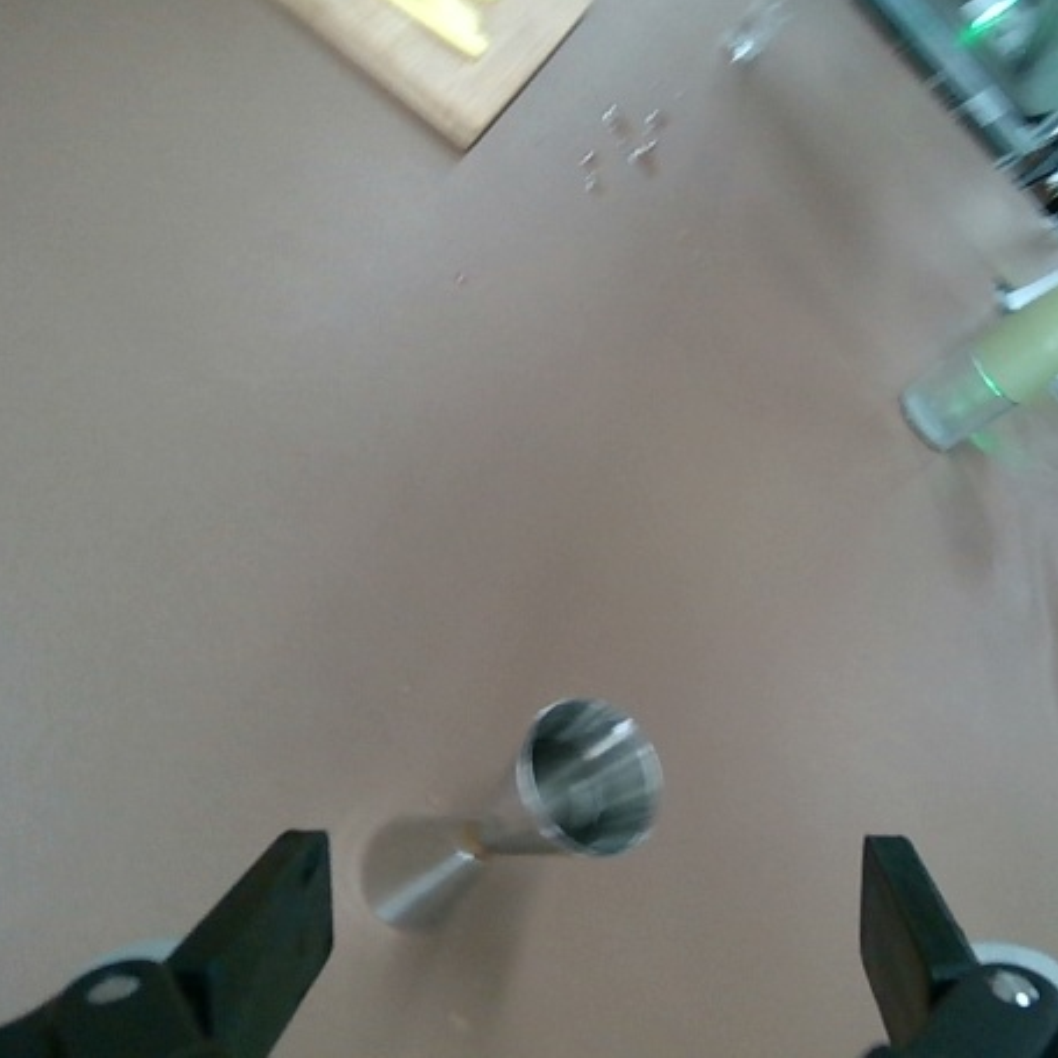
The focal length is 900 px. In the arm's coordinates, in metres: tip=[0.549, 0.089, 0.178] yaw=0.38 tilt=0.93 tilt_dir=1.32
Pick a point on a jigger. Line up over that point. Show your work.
Jigger: pixel (580, 796)
Spot straight below the gripper: (263, 980)
Offset right in the image ≈ 0.061 m
Offset up in the image ≈ 0.048 m
Image right, in the arm's axes = (cos(yaw), sin(yaw)) = (cos(0.38), sin(0.38)) = (0.929, 0.371)
Image up, in the arm's axes = (-sin(yaw), cos(yaw)) = (-0.371, 0.929)
Move = offset right × image right + offset up × image up = 0.061 × (0.929, 0.371) + 0.048 × (-0.371, 0.929) = (0.039, 0.067) m
New position = tip + move = (0.549, 0.089) + (0.039, 0.067) = (0.588, 0.156) m
Distance to move = √(0.039² + 0.067²) = 0.078 m
Already lined up (within 0.02 m)? 0.078 ≥ 0.02, so no
